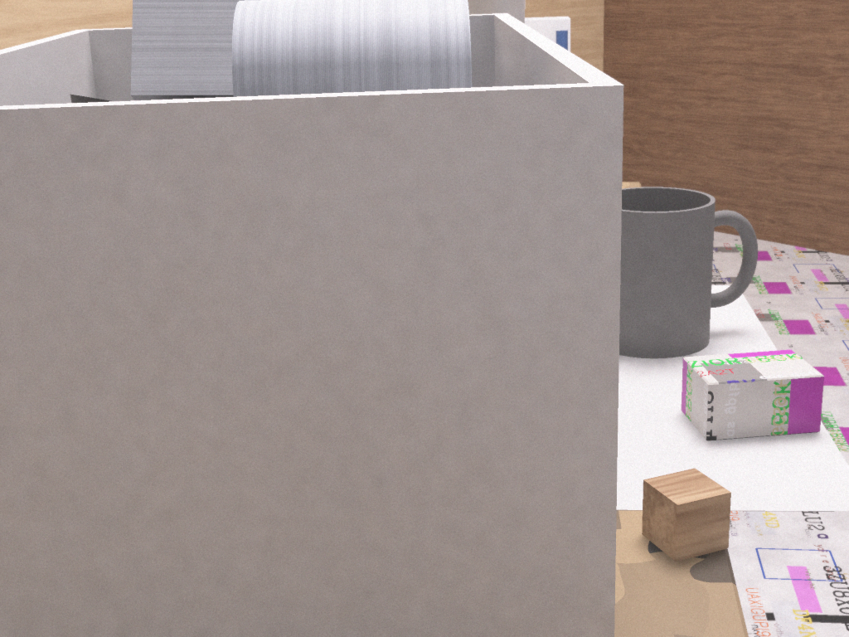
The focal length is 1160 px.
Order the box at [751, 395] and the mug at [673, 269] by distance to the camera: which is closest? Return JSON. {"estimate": "box"}
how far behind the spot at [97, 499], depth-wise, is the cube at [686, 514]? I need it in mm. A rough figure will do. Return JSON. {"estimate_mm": 126}
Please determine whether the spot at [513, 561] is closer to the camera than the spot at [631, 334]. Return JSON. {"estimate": true}
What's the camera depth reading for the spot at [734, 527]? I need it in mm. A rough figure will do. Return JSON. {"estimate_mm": 2090}
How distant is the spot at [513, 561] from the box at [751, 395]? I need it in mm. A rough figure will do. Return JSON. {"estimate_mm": 278}
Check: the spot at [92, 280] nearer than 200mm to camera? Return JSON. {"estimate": false}
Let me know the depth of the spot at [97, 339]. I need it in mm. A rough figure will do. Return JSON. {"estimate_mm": 360}
